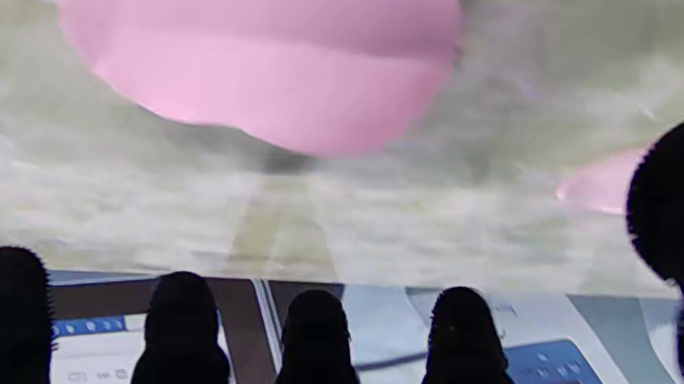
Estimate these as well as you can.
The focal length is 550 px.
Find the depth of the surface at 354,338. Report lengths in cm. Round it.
roughly 50 cm
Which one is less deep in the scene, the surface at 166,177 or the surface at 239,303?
the surface at 166,177
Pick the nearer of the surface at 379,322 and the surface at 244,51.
the surface at 244,51
